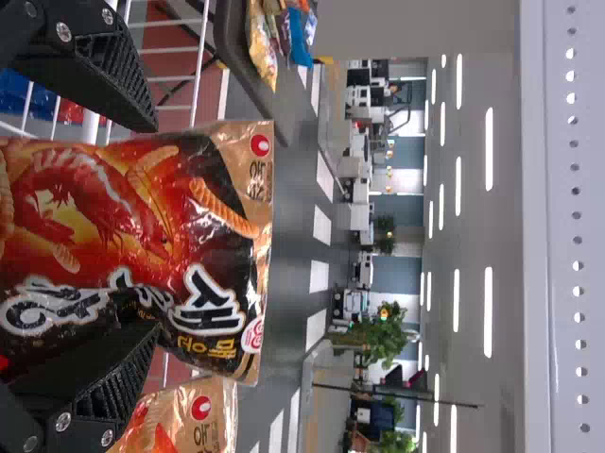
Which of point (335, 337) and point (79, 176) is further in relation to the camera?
point (335, 337)

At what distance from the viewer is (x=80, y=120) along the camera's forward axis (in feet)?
1.040

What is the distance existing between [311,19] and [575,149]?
5.079 ft

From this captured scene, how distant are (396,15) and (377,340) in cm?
574.4

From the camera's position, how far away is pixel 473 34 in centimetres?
196.5

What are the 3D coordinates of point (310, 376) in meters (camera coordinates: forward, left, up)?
(5.354, -0.055, -2.196)

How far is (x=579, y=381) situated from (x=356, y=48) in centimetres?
221.0

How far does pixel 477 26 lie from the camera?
192.1 centimetres

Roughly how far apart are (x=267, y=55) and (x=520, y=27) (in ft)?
3.091

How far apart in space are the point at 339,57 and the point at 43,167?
2.262 metres

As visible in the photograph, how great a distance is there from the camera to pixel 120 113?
5.70 inches

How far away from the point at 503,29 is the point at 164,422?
233.6 centimetres

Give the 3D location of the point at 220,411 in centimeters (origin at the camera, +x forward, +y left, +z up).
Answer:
(24.5, 5.7, -12.5)

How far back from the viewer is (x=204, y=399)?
0.242 m

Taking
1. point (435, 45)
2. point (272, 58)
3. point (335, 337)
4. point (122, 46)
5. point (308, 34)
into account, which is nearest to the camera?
point (122, 46)

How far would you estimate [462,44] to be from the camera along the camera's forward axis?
6.672 ft

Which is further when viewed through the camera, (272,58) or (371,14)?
(371,14)

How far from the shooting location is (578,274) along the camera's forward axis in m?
0.228

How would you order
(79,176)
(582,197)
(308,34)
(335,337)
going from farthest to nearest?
(335,337), (308,34), (582,197), (79,176)

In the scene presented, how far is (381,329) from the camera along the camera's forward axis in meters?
6.715

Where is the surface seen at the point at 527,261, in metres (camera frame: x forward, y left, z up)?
(0.235, -0.140, -0.024)

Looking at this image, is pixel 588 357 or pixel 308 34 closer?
pixel 588 357

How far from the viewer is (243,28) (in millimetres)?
1024
